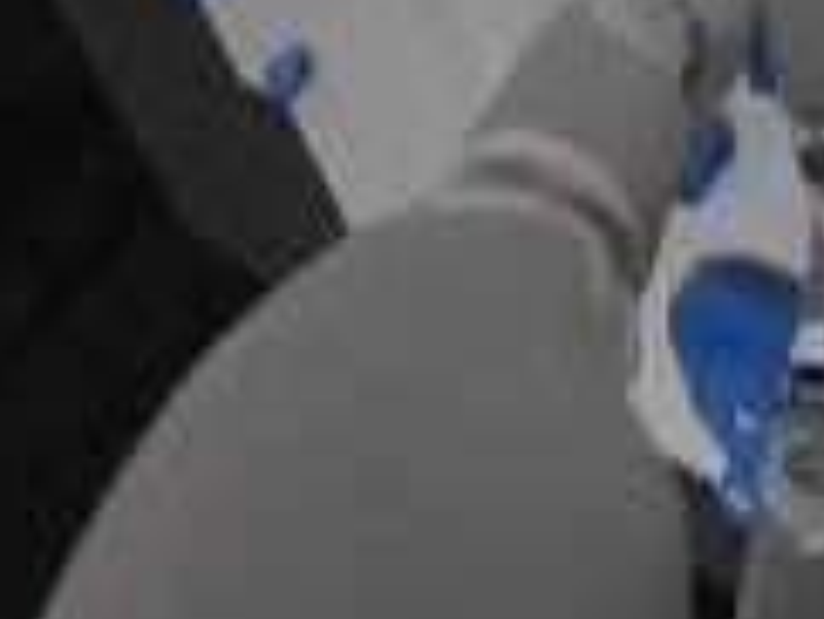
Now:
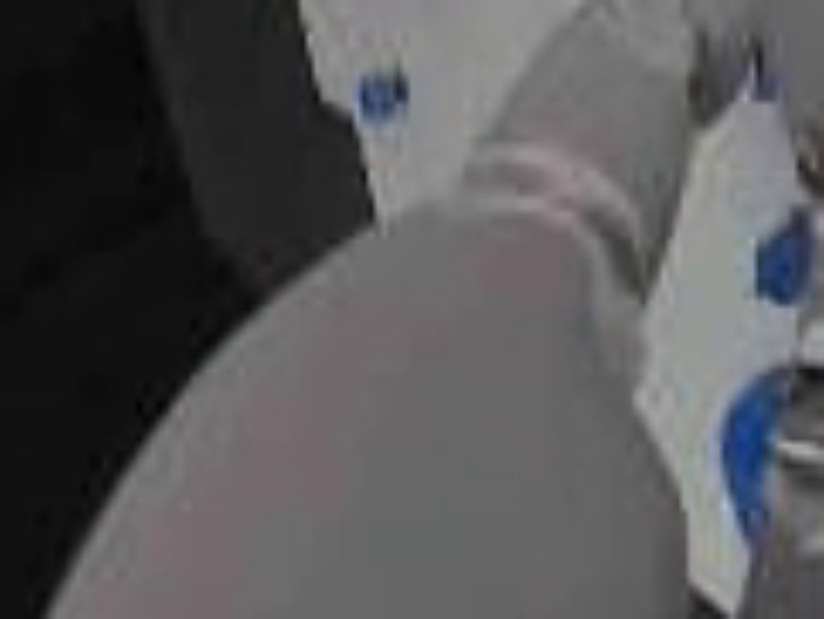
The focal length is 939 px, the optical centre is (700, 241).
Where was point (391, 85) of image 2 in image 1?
[294, 63]
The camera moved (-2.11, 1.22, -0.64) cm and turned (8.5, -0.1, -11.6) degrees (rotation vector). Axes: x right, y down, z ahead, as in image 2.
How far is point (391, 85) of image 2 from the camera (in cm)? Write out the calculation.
In image 1: (294, 63)
Lens distortion: too large to triangulate
Depth ≈ 28.1 cm
